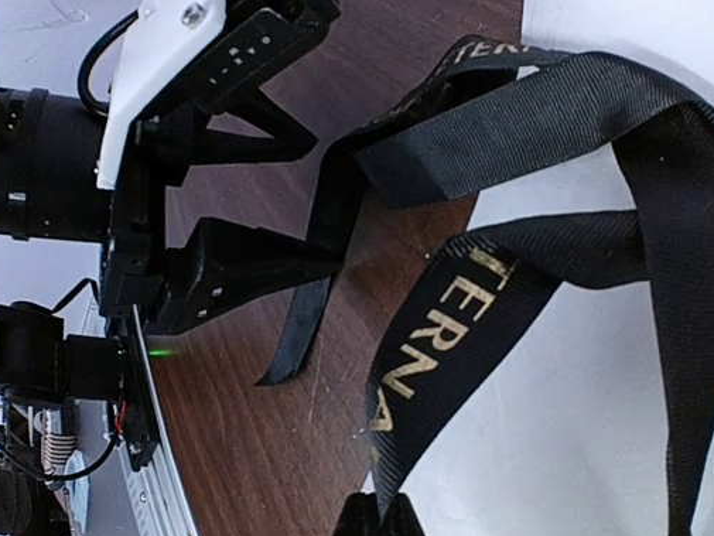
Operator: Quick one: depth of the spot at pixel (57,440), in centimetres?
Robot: ~59 cm
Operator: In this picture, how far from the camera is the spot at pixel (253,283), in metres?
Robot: ~0.20 m
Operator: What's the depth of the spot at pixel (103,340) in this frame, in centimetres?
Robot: ~42 cm
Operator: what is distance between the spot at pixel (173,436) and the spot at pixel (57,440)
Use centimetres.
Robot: ~41 cm
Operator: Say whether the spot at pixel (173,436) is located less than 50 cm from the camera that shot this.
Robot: yes
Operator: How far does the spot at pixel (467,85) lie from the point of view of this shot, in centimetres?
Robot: ~16 cm
